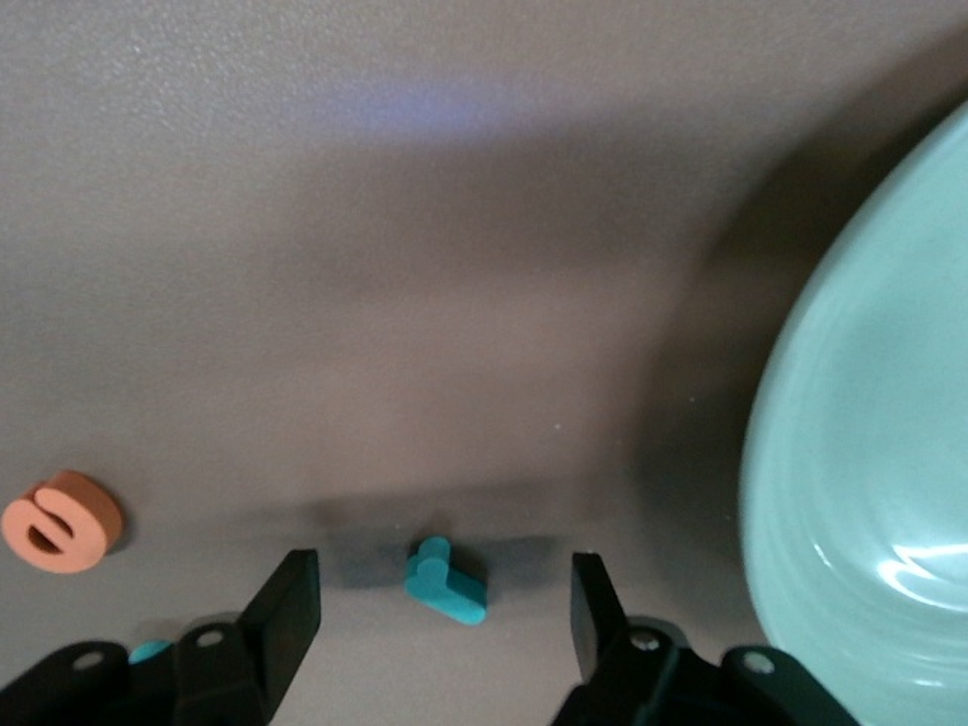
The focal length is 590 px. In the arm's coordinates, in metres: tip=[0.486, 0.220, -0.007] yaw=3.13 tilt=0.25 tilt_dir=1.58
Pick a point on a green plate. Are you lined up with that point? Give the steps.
Green plate: at (876, 501)
Where the gripper would land: (449, 578)
Gap right in the image ~ 0.113 m
Gap up in the image ~ 0.026 m
Image right, in the arm's axes = (cos(yaw), sin(yaw)) = (cos(3.13), sin(3.13)) = (-1.000, 0.012)
Image up, in the arm's axes = (-sin(yaw), cos(yaw)) = (-0.012, -1.000)
Move = gap right * image right + gap up * image up = 0.113 * (-1.000, 0.012) + 0.026 * (-0.012, -1.000) = (-0.113, -0.025) m
Goal = tip + move = (0.486, 0.220) + (-0.113, -0.025) = (0.373, 0.195) m
Distance to move = sqrt((-0.113)**2 + (-0.025)**2) = 0.116 m
Lined up (within 0.02 m)? 0.116 >= 0.02, so no
